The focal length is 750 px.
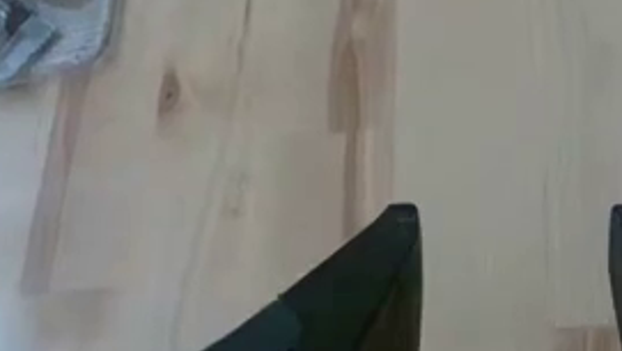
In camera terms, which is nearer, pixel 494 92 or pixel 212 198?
pixel 494 92

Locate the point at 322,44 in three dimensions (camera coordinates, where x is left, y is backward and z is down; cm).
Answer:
(-0.4, -25.2, -4.4)

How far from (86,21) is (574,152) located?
0.190m

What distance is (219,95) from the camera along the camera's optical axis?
0.864 feet

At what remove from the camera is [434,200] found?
220mm

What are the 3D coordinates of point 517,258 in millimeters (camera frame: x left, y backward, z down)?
(-58, -204, 23)

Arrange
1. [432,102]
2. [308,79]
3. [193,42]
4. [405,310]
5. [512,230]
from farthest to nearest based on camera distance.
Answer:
[193,42]
[308,79]
[432,102]
[512,230]
[405,310]

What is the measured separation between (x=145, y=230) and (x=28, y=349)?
0.169 ft

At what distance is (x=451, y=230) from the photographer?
0.215m

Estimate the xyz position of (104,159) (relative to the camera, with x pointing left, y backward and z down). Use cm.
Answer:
(7.0, -27.4, -0.6)

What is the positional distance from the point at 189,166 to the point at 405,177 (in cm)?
7.6

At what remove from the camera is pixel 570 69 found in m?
0.214

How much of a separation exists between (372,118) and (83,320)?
4.41 inches

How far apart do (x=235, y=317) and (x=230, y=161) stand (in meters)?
0.050

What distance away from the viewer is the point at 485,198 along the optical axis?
213 millimetres

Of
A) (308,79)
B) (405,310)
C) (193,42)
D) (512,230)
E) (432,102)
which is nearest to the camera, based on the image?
(405,310)

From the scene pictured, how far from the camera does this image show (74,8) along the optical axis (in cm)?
30.0

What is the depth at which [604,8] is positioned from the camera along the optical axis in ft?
0.703

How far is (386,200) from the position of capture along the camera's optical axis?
226 mm

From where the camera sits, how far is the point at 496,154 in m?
0.216

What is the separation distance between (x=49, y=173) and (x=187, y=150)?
0.054m

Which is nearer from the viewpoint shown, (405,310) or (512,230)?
(405,310)

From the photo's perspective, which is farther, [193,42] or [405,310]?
[193,42]
